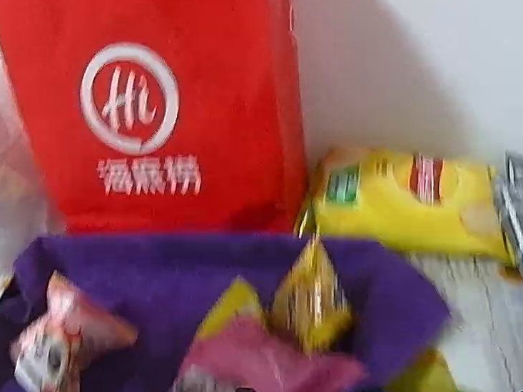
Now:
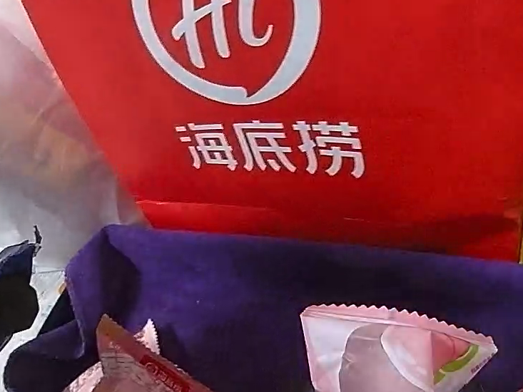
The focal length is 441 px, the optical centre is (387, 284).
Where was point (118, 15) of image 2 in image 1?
[70, 99]
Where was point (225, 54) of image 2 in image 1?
[130, 125]
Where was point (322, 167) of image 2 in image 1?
[178, 186]
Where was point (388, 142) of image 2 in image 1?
[211, 170]
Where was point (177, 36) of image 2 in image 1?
[104, 114]
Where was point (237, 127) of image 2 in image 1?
[134, 164]
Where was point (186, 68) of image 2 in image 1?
[109, 132]
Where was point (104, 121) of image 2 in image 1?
[50, 161]
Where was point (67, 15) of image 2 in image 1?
[37, 92]
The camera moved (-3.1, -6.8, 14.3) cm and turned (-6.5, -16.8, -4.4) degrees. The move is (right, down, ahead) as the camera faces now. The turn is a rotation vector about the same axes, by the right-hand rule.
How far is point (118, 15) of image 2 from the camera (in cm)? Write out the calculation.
Match in image 1: (70, 99)
Lens distortion: too large to triangulate
Depth by eye ≈ 13.0 cm
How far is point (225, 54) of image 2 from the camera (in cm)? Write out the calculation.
Match in image 1: (130, 125)
Lens distortion: too large to triangulate
Depth by eye ≈ 14.2 cm
